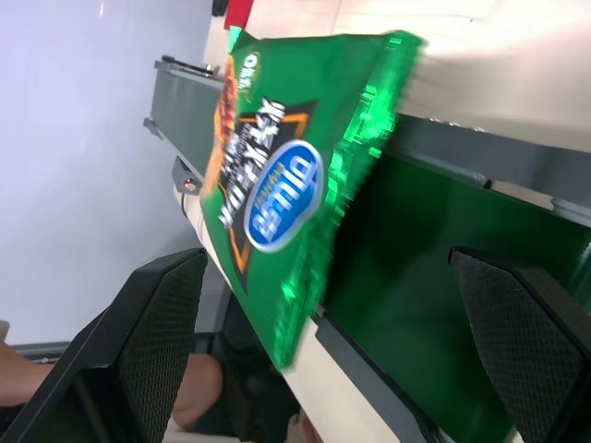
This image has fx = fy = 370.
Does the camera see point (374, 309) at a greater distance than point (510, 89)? No
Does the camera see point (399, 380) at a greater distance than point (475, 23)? No
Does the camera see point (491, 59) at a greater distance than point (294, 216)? Yes
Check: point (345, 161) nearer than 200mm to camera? Yes
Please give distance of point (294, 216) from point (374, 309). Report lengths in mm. 47mm or so.
